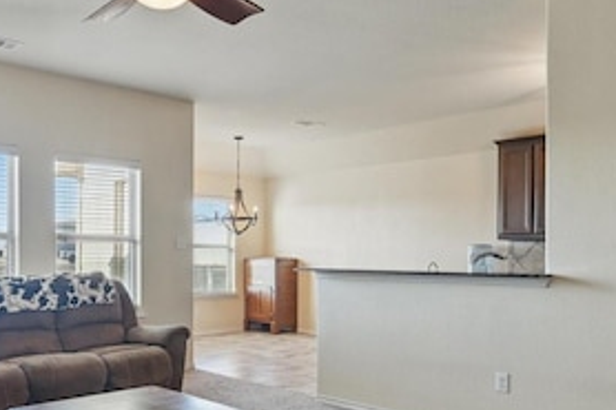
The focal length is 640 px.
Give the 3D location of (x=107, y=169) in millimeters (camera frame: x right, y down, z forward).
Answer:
(-1898, -327, 5873)

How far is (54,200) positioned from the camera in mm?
5380

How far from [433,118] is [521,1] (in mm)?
3340

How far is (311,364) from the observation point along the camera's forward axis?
265 inches

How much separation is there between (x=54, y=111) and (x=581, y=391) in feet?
14.7

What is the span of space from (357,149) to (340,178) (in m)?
0.55

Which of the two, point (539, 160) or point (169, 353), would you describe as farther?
point (539, 160)

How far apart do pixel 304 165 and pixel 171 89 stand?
138 inches

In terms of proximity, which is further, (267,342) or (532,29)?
(267,342)

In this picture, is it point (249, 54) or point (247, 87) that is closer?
point (249, 54)

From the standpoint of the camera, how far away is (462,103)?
683 cm

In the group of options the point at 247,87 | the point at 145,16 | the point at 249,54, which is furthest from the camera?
the point at 247,87

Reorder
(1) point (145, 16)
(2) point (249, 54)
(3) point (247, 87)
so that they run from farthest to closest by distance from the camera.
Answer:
1. (3) point (247, 87)
2. (2) point (249, 54)
3. (1) point (145, 16)

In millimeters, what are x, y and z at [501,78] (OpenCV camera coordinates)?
(1619, -1062, 5968)

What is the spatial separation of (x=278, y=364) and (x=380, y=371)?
225cm

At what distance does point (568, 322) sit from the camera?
12.6ft

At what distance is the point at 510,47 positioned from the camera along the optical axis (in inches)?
202

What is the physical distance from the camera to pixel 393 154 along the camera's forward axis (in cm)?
826

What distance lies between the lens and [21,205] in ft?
16.9

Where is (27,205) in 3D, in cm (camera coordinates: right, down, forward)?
(-238, 0, 519)

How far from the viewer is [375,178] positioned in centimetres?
853

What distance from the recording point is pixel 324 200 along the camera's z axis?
910 centimetres

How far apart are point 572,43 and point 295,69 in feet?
7.21
